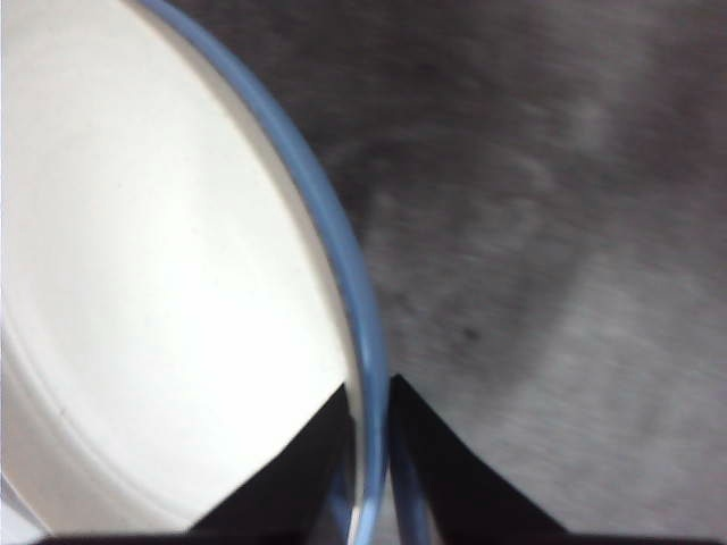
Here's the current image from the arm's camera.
The distance from the camera to point 680,26 comes out to 13 centimetres.
The image puts point 645,466 at a depth of 16 centimetres.
Depth-wise, of point 314,137 and point 618,189, the nearer is point 618,189.
